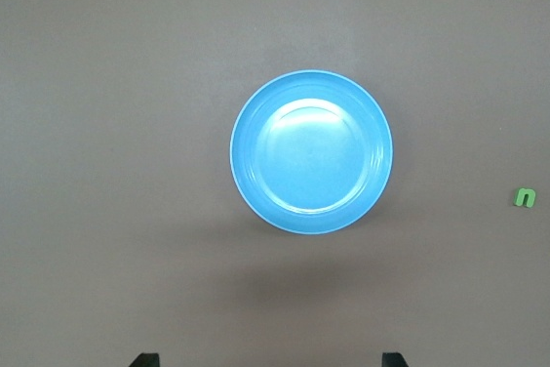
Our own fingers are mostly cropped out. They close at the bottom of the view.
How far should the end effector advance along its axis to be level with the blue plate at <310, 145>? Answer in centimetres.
Something like 32.4 cm.
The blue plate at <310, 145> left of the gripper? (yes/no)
No.
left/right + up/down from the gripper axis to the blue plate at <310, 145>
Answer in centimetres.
Move the gripper 2.9 cm to the right and 12.5 cm up.
